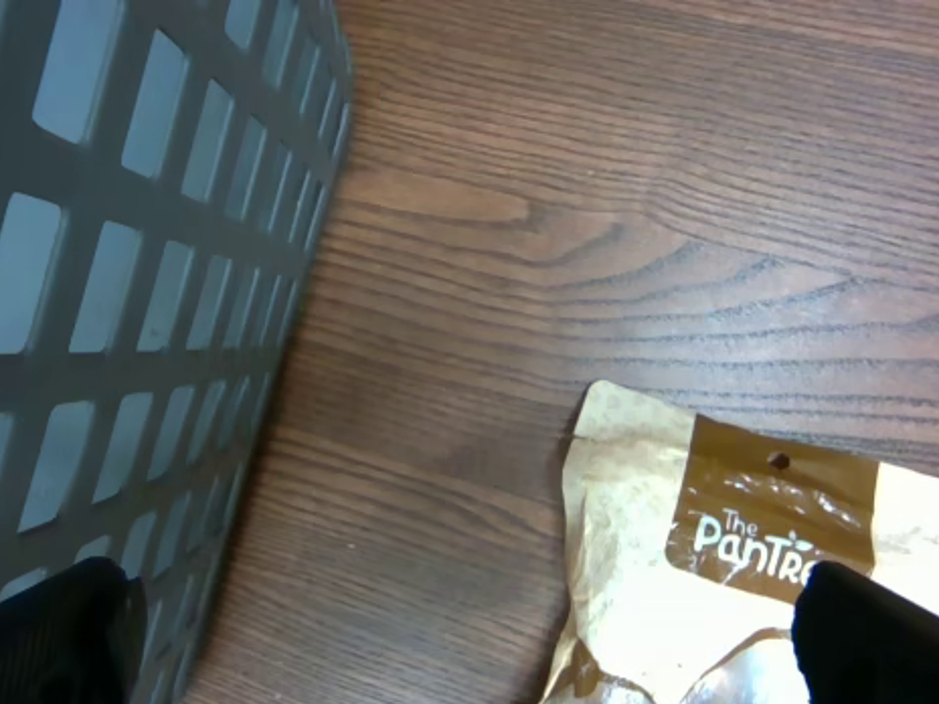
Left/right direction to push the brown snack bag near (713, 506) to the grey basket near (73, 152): left.
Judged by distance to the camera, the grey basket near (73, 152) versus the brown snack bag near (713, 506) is closer.
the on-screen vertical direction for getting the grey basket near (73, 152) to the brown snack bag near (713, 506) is down
